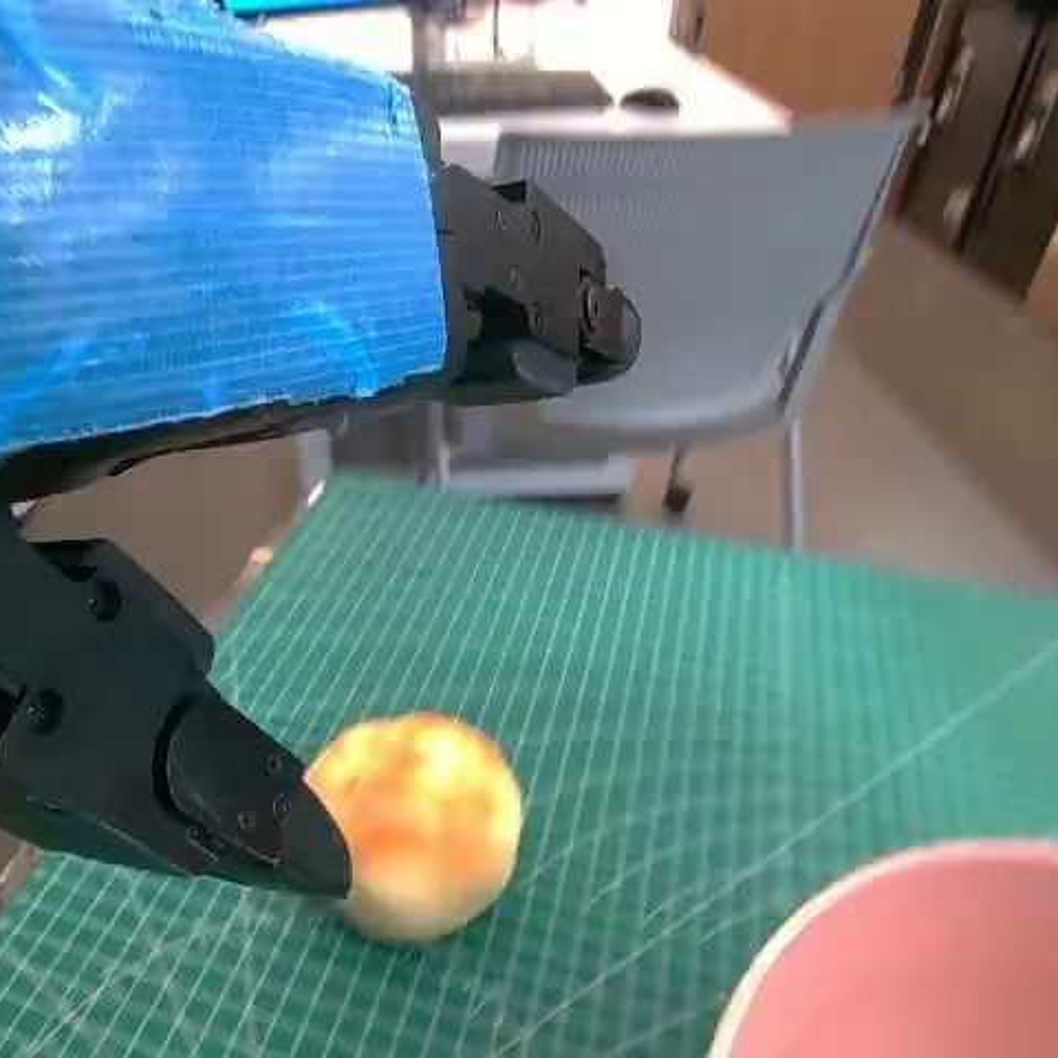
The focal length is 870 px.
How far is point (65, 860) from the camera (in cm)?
31.1
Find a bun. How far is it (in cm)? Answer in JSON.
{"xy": [422, 823], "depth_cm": 27.4}
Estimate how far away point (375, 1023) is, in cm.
26.8
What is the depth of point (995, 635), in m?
0.405
